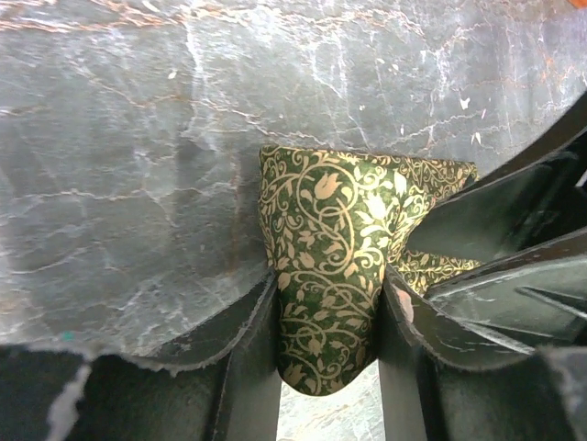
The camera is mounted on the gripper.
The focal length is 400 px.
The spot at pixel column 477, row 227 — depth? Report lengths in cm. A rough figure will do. 18 cm
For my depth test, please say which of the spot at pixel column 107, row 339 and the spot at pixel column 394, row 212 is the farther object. the spot at pixel column 107, row 339
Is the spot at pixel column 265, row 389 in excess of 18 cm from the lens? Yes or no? no
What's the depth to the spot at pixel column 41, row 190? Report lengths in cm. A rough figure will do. 12 cm
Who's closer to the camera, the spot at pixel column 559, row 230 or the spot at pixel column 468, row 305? the spot at pixel column 468, row 305
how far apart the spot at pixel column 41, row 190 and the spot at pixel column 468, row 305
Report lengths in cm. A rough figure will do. 14 cm
